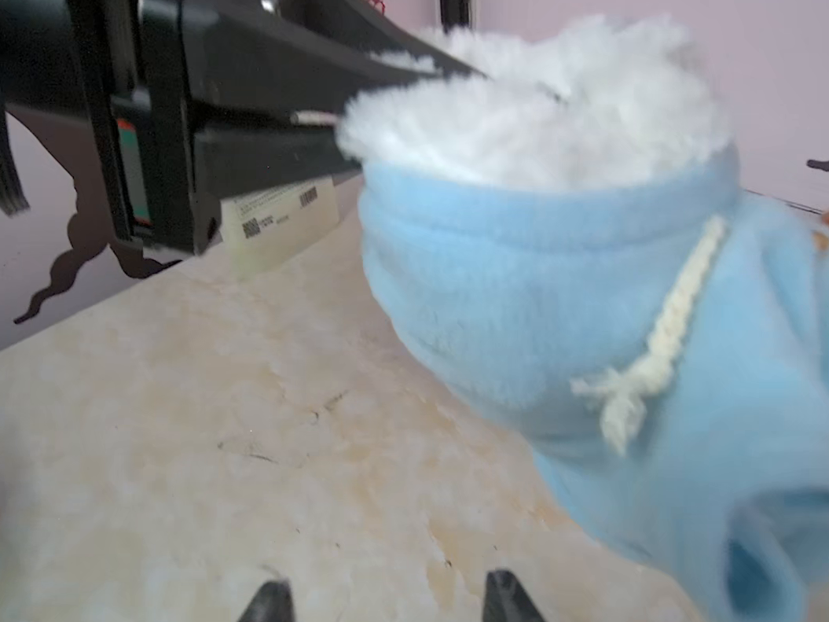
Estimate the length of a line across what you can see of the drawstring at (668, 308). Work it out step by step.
True size ≈ 4.6 cm
Opposite edges: (600, 415), (726, 221)
Apparent size = sqrt((726 - 600)^2 + (415 - 221)^2) = 231 px
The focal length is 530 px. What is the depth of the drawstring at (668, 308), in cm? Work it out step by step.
Depth = focal length * true size / apparent size = 530 * 4.6 / 231 = 10.6 cm
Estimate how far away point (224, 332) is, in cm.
48.2
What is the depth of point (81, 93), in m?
0.134
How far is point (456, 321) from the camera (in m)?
0.117
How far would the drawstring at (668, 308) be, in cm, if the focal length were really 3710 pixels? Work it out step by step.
Depth = focal length * true size / apparent size = 3710 * 4.6 / 231 = 73.9 cm
